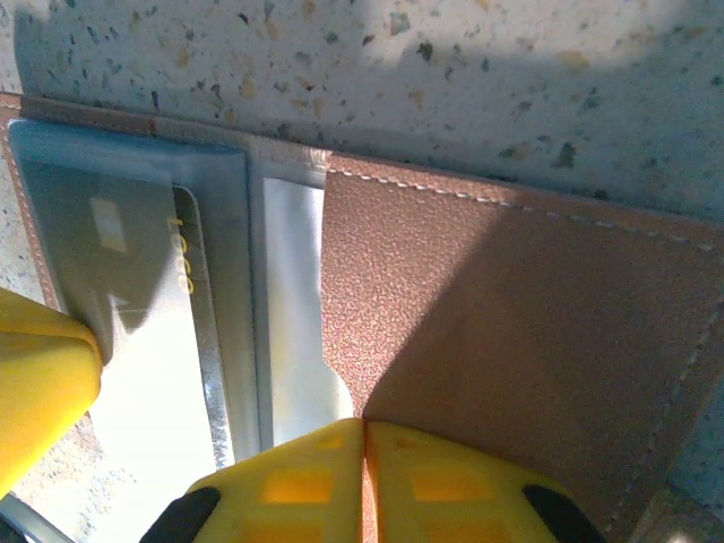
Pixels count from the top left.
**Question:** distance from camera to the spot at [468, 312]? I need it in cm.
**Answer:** The range from the camera to the spot at [468, 312] is 6.9 centimeters.

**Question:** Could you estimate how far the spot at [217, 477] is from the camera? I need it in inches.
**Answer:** The z-distance from the camera to the spot at [217, 477] is 2.6 inches.

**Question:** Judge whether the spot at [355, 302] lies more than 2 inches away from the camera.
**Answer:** yes

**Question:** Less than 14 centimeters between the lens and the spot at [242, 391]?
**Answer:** yes

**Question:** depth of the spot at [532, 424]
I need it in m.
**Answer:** The distance from the camera to the spot at [532, 424] is 0.071 meters.

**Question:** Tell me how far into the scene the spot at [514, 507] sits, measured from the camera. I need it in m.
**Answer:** Seen from the camera, the spot at [514, 507] lies at a depth of 0.058 meters.

